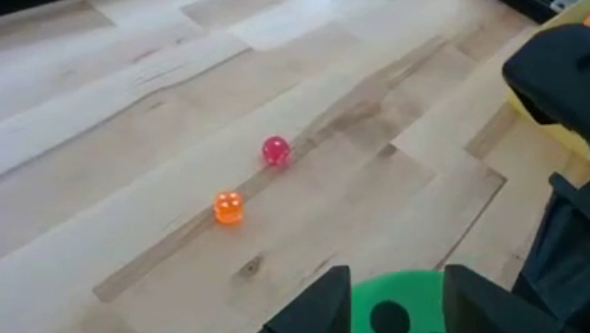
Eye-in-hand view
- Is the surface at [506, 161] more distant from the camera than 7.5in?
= Yep.
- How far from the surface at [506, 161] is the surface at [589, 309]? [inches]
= 9.2
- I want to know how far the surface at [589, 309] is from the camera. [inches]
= 6.7
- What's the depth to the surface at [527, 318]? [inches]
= 2.9
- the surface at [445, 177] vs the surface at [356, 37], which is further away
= surface at [356, 37]
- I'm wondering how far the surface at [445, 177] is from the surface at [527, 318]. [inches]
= 11.9
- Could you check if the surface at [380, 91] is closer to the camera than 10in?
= Nope.
